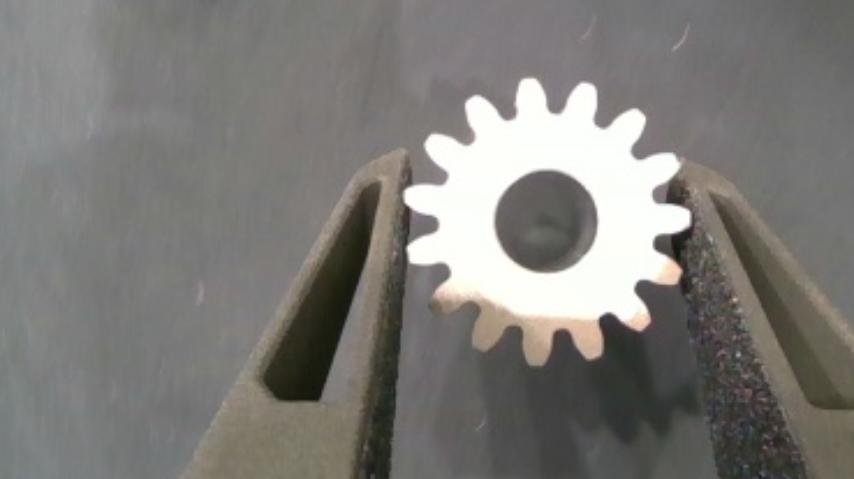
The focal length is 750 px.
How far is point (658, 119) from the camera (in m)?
0.169
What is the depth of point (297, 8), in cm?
17.2
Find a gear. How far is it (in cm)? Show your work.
Location: (551, 297)
Endpoints: (530, 79), (561, 329)
Size in the image = √((561 − 530)² + (329 − 79)²) = 252 px
Actual size ≈ 3.6 cm
Distance = focal length × actual size / size in the image = 750 × 3.6 / 252 = 10.7 cm
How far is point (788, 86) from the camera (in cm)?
16.9
